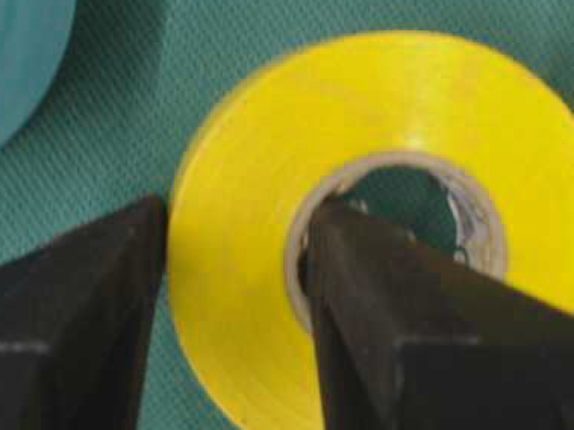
Answer this for the image: the surface at (282,135) closer to the camera than the surface at (468,358)? (Y/N)
N
Measure the straight-line distance from the surface at (87,120) to the surface at (240,6).
Just about 3.1 centimeters.
Which sits in front relative to the camera, the surface at (230,368) or the surface at (446,429)?
The surface at (446,429) sits closer.
distance from the surface at (230,368) to the surface at (423,99)?
My estimate is 5.1 centimeters.
please estimate depth for the surface at (87,120)
It's 16.1 centimeters away.
How far away from the viewer does the surface at (240,6) sit?
Somewhere near 16.1 centimeters.
Q: distance between the surface at (468,358) and the surface at (282,135)?
6.1 centimeters
